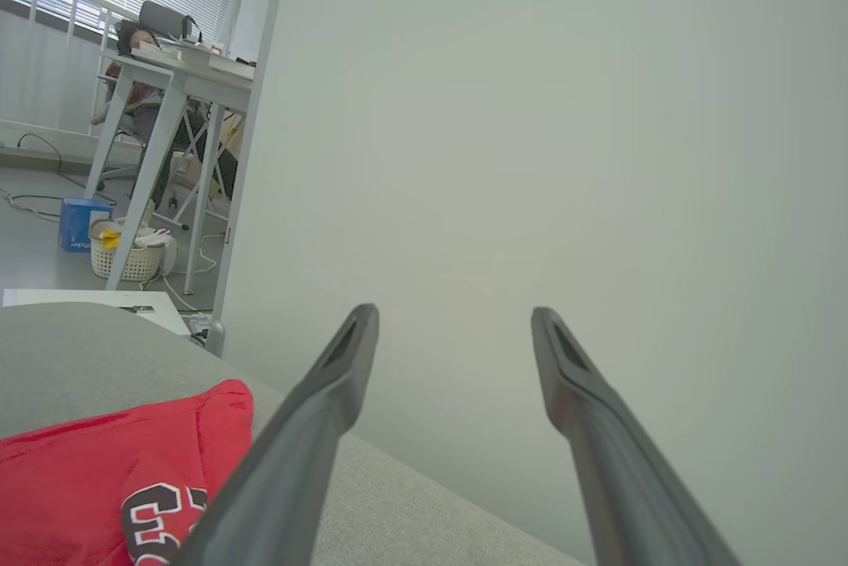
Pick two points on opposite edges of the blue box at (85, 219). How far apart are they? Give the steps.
Real size ≈ 18.7 cm
Edge pixels: (82, 251), (87, 199)
Size in pixels = √((87 - 82)² + (251 - 199)²) = 52 px
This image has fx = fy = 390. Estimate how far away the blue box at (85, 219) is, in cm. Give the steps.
Depth = focal length · real size / size in pixels = 390 · 18.7 / 52 = 140.2 cm
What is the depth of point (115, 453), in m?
0.30
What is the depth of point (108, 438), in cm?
30.9
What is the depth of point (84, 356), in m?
0.41
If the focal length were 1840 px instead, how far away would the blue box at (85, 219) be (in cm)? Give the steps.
Depth = focal length · real size / size in pixels = 1840 · 18.7 / 52 = 661.7 cm
